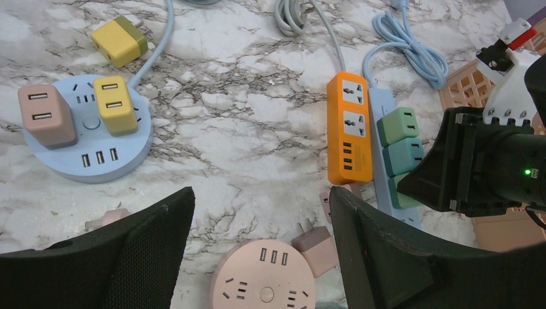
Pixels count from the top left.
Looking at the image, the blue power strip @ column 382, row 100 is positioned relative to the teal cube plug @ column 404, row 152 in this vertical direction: up.
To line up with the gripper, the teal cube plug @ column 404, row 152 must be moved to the left in this image.
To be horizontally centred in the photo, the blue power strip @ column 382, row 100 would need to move left.
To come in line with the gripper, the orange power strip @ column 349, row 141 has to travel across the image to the left.
